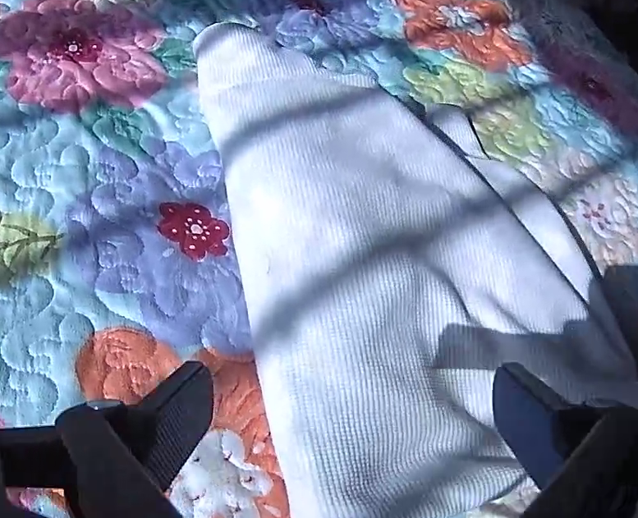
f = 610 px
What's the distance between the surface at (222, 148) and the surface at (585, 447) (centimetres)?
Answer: Roughly 33.6cm.
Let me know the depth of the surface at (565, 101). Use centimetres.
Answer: The camera is 59.3cm from the surface at (565, 101).
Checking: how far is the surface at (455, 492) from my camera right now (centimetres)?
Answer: Depth: 29.6cm.
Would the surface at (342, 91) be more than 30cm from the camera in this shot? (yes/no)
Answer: Yes.
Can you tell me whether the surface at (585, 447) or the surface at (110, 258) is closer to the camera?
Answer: Looks like the surface at (585, 447).
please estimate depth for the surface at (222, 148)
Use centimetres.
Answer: Looks like 38.8cm.
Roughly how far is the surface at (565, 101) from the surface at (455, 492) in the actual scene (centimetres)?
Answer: That's roughly 45.4cm.
